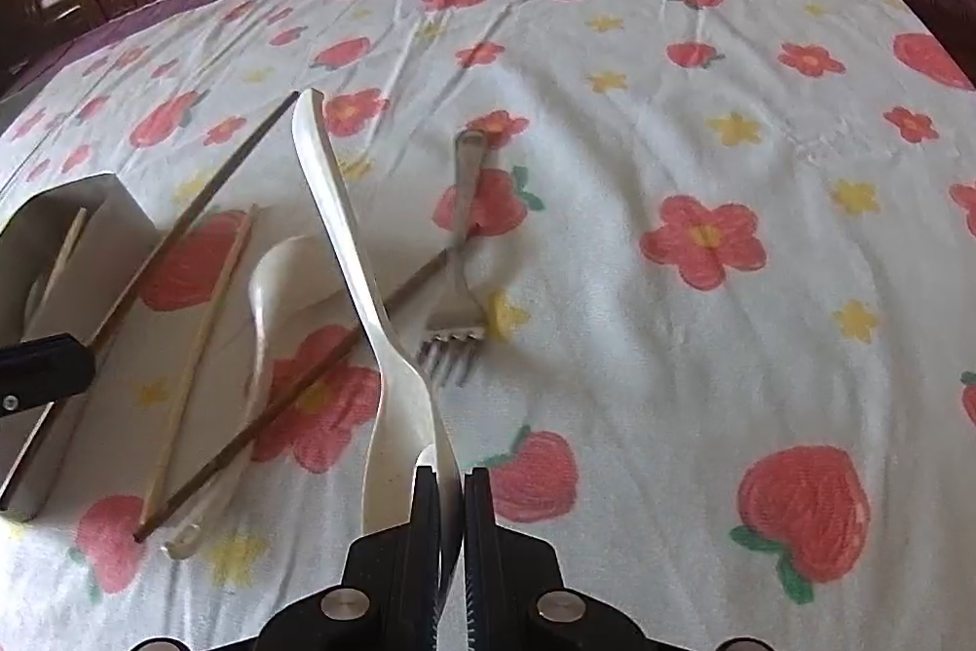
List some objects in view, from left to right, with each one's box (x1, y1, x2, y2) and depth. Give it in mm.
1. wooden chopstick: [140, 206, 258, 525], 289 mm
2. metal fork: [417, 129, 490, 385], 246 mm

